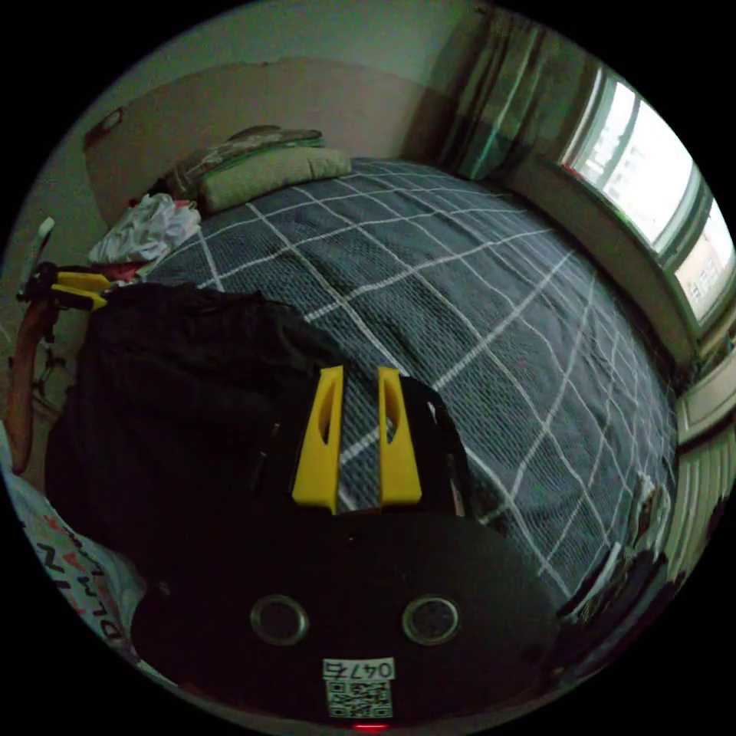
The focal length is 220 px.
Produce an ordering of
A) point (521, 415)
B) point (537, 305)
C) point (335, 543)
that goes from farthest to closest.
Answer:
point (537, 305)
point (521, 415)
point (335, 543)

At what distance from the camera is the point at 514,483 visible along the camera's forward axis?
24.1 cm

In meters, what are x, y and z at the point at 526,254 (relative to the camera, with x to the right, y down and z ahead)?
(0.518, -0.393, 0.545)

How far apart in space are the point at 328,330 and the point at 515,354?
0.327 m

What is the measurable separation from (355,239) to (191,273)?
343mm

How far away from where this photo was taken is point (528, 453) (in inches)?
10.65

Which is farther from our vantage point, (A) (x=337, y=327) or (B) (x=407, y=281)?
(B) (x=407, y=281)

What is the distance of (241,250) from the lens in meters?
0.354

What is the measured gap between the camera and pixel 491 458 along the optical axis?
25.6cm

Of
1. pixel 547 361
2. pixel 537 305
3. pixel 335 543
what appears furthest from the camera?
pixel 537 305

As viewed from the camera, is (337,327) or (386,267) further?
(386,267)

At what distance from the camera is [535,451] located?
27.4 cm

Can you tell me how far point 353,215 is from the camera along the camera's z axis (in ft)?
1.503

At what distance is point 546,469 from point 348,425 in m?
0.329

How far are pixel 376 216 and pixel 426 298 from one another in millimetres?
301

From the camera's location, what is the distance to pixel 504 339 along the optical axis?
351mm

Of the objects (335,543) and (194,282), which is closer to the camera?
(335,543)

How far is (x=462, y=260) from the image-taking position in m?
0.431

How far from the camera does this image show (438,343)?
1.042 ft

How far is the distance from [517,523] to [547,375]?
0.278 metres

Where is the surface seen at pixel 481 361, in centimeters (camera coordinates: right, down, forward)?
(17.8, -1.8, 32.2)

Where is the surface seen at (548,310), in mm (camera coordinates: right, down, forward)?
(454, -159, 429)

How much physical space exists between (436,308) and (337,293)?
0.547 ft
